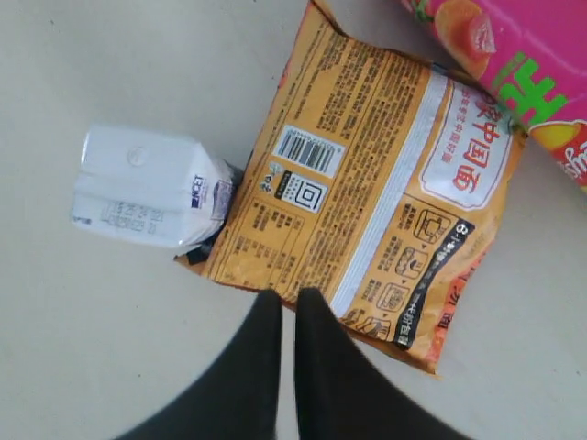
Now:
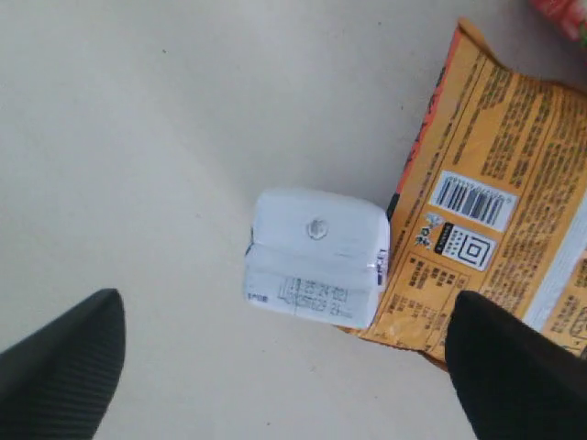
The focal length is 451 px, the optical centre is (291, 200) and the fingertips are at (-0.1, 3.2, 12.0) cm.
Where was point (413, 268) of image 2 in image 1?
[256, 212]
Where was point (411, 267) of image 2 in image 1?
[254, 211]
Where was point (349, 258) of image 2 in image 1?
[165, 181]
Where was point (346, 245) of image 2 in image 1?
[162, 170]
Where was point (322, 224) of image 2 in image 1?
[142, 152]
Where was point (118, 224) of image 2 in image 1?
out of view
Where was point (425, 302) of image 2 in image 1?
[266, 242]
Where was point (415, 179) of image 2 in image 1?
[265, 134]
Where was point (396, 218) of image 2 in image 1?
[248, 170]
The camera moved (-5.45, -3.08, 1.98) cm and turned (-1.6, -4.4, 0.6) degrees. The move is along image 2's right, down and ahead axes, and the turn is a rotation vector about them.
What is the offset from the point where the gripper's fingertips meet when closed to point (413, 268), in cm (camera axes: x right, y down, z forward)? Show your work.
In image 1: (256, 212)
Lens distortion: small
Without the rotation = (256, 212) rotated by (1.6, 4.4, -0.6) degrees = (291, 200)
Shift in x = 291 - 413 = -122 px
Pixels from centre = 291 - 291 = 0 px
Depth = (focal length * move right - pixels from centre * move ahead) / shift = (451 * (-5.45) - 0 * 1.98) / (-122) = (-2457.95 - 0) / (-122) = -2457.95 / (-122) = 20.1 cm
Right of the camera = (x - centre x) * depth / focal length = (413 - 291) * 20.1 / 451 = 5.4 cm
Down from the camera = (y - centre y) * depth / focal length = (268 - 200) * 20.1 / 451 = 3.0 cm
From the fingertips = (right, down, depth) - fingertips = (5.4, 3.0, 20.1) - (-0.1, 3.2, 12.0) = (5.5, -0.2, 8.1) cm
Between the fingers? no
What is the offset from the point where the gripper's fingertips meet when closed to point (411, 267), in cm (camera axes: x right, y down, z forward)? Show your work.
In image 1: (254, 211)
Lens distortion: small
Without the rotation = (254, 211) rotated by (1.6, 4.4, -0.6) degrees = (289, 199)
Shift in x = 289 - 411 = -122 px
Pixels from centre = 289 - 291 = -2 px
Depth = (focal length * move right - pixels from centre * move ahead) / shift = (451 * (-5.45) - (-2) * 1.98) / (-122) = (-2457.95 - (-3.96)) / (-122) = -2453.99 / (-122) = 20.1 cm
Right of the camera = (x - centre x) * depth / focal length = (411 - 291) * 20.1 / 451 = 5.3 cm
Down from the camera = (y - centre y) * depth / focal length = (267 - 200) * 20.1 / 451 = 3.0 cm
From the fingertips = (right, down, depth) - fingertips = (5.3, 3.0, 20.1) - (-0.1, 3.2, 12.0) = (5.4, -0.2, 8.1) cm
Between the fingers? no
